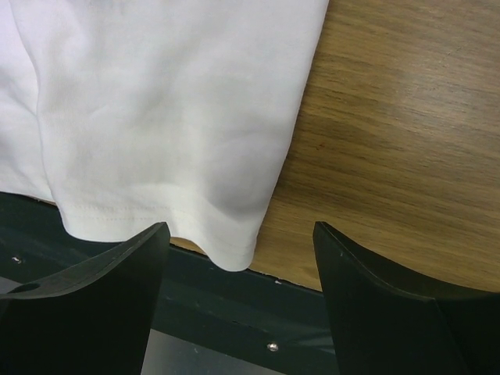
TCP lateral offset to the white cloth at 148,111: left by 4.5 cm
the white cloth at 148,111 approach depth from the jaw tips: 4.7 cm
